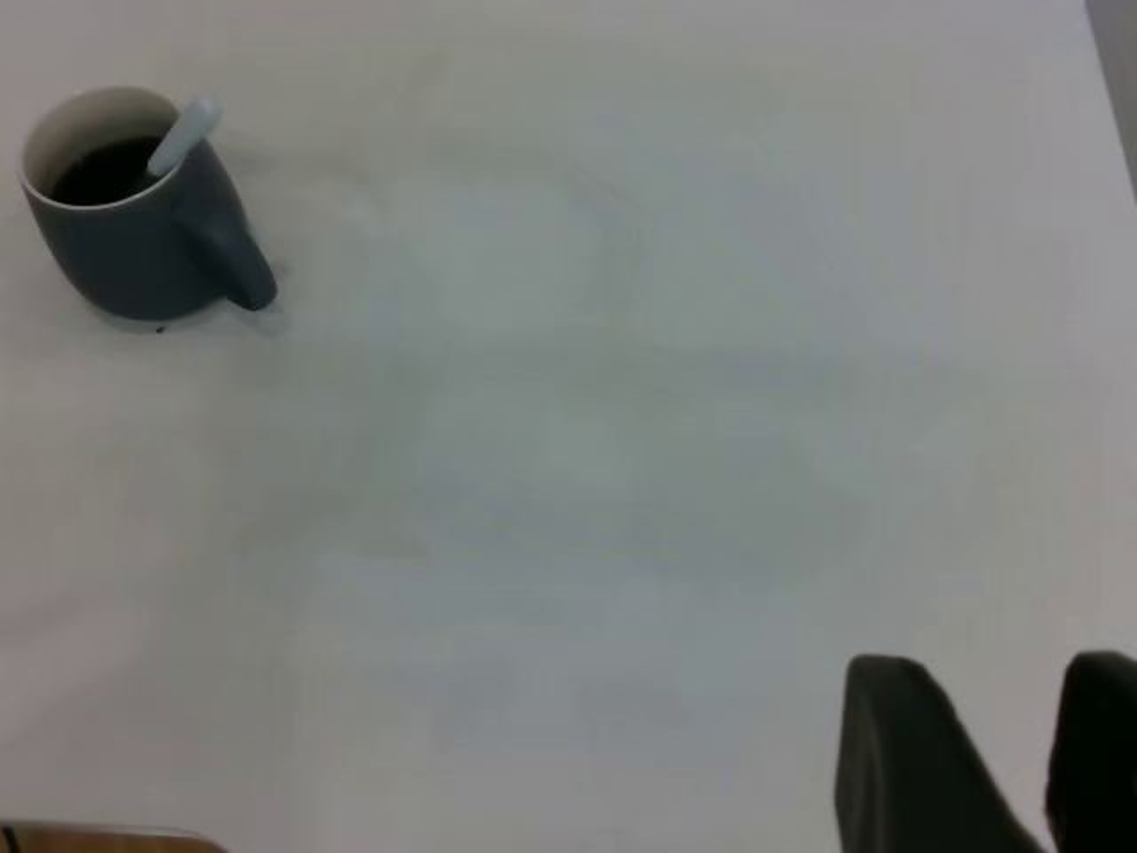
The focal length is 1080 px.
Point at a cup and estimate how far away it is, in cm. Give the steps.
Location: (123, 231)
Endpoints: (101, 89), (176, 316)
Size in the image = sqrt((176 - 101)^2 + (316 - 89)^2) = 239 px
Physical size: about 11.3 cm
Depth = focal length * physical size / size in the image = 1080 * 11.3 / 239 = 51.1 cm
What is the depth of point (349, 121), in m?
0.637
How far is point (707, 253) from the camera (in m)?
0.597
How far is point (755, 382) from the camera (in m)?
0.556
